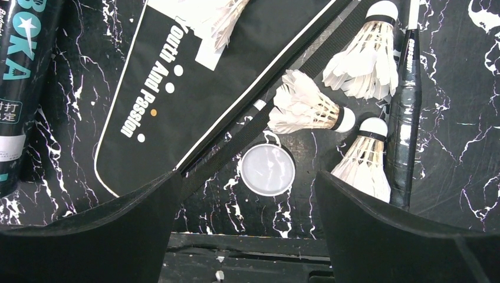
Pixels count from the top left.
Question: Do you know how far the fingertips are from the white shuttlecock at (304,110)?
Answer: 10.7 cm

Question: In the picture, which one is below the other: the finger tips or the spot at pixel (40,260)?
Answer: the spot at pixel (40,260)

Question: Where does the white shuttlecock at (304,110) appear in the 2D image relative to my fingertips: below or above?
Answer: above

